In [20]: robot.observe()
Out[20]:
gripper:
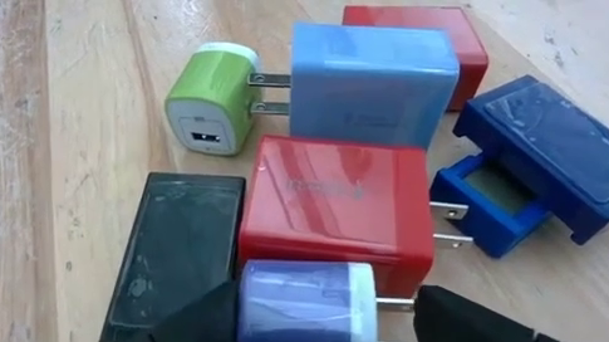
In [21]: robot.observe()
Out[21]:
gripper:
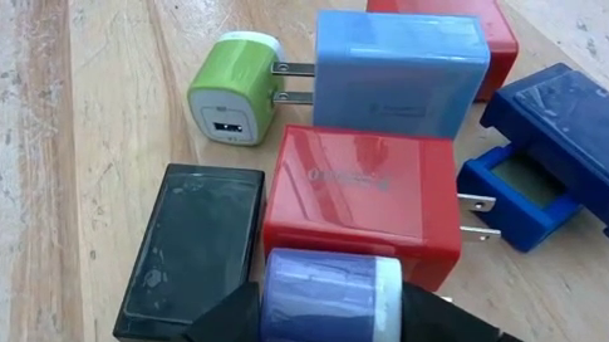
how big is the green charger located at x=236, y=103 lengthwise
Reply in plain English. In the real world, the longest dimension of the green charger located at x=236, y=103 is about 1.7 inches.
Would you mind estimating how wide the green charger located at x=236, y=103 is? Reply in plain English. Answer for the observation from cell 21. In reality, the green charger located at x=236, y=103 is 1.2 inches wide.
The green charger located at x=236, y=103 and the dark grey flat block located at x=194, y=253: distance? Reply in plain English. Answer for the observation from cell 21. The distance from the green charger located at x=236, y=103 to the dark grey flat block located at x=194, y=253 is 2.3 inches.
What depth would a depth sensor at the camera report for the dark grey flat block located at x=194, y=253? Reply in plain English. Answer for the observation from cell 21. The distance from the camera to the dark grey flat block located at x=194, y=253 is 4.8 inches.
